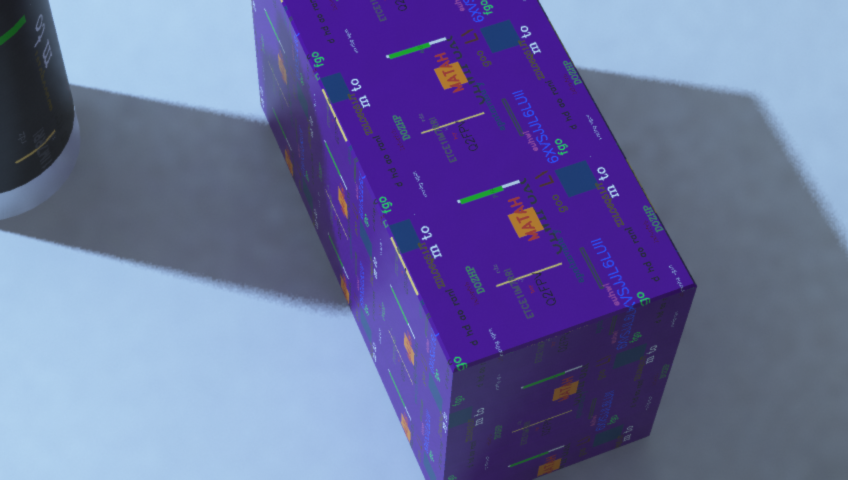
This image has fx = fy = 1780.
**Question:** Give the 3D distance separating the surface at (579, 251) and the surface at (57, 160). (in inches) Digits only.
**Answer:** 7.7

**Question:** Farther one, the surface at (579, 251) or the surface at (309, 179)?
**Answer:** surface at (309, 179)

**Question:** How far off is the surface at (604, 229) from whoever took this picture in inches? Digits only.
**Answer:** 18.7

**Question:** Range to the surface at (454, 108) in inches? Digits only.
**Answer:** 19.5

**Question:** Report the depth value at the surface at (622, 4). (in inches) Digits only.
**Answer:** 25.1

**Question:** How far is the surface at (370, 327) from me, looking through this camera in inches? Digits only.
**Answer:** 21.5

